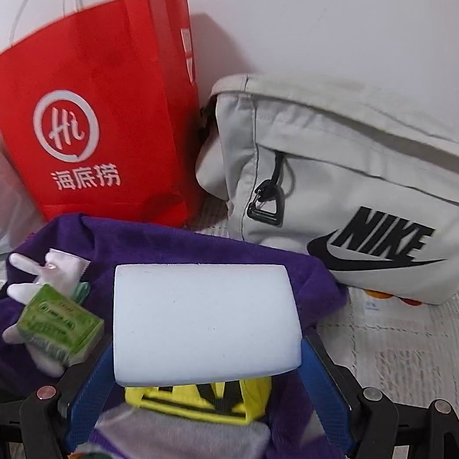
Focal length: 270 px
The white sponge block: how wide?
Answer: 2.0 inches
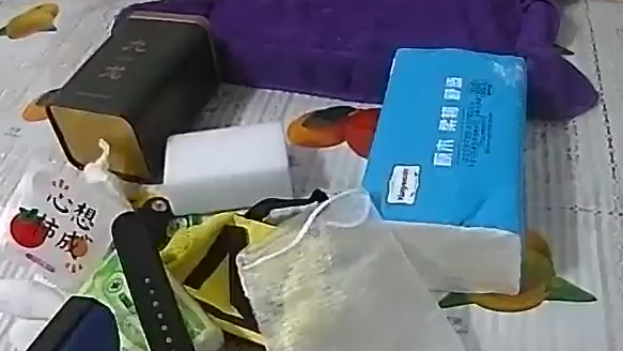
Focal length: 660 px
The tissue pack at pixel 452,118: how wide?
Answer: 3.3 inches
